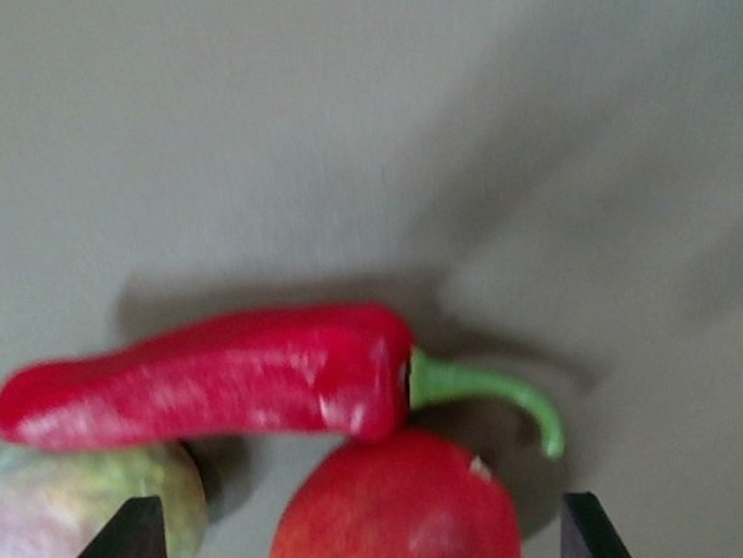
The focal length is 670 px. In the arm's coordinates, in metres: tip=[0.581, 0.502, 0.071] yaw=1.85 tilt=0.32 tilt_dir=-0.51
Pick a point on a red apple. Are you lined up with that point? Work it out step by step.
Red apple: pixel (394, 555)
Spot straight below the gripper: (399, 425)
Gap right in the image ≈ 0.006 m
Gap up in the image ≈ -0.018 m
Image right, in the arm's axes = (cos(yaw), sin(yaw)) = (cos(1.85), sin(1.85)) = (-0.276, 0.961)
Image up, in the arm's axes = (-sin(yaw), cos(yaw)) = (-0.961, -0.276)
Move = gap right × image right + gap up × image up = 0.006 × (-0.276, 0.961) + (-0.018) × (-0.961, -0.276) = (0.016, 0.011) m
Target = tip + move = (0.581, 0.502) + (0.016, 0.011) = (0.597, 0.513) m
Length of the move = √(0.016² + 0.011²) = 0.019 m
Lined up (within 0.02 m)? 0.019 < 0.02, so yes
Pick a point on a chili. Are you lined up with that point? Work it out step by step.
Chili: pixel (344, 369)
Spot straight below the gripper: (399, 425)
Gap right in the image ≈ -0.014 m
Gap up in the image ≈ 0.019 m
Image right, in the arm's axes = (cos(yaw), sin(yaw)) = (cos(1.85), sin(1.85)) = (-0.276, 0.961)
Image up, in the arm's axes = (-sin(yaw), cos(yaw)) = (-0.961, -0.276)
Move = gap right × image right + gap up × image up = -0.014 × (-0.276, 0.961) + 0.019 × (-0.961, -0.276) = (-0.014, -0.019) m
Target = tip + move = (0.581, 0.502) + (-0.014, -0.019) = (0.567, 0.483) m
Length of the move = √((-0.014)² + (-0.019)²) = 0.024 m
Lined up (within 0.02 m)? 0.024 ≥ 0.02, so no
